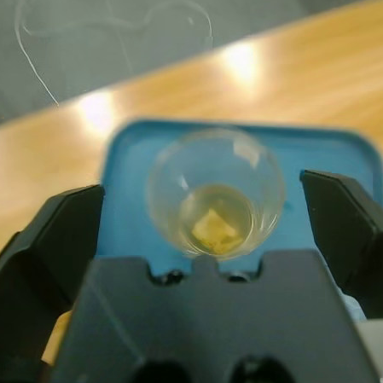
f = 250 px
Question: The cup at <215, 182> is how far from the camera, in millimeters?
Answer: 226

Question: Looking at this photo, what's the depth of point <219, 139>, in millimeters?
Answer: 235

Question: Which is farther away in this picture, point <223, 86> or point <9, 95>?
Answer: point <9, 95>

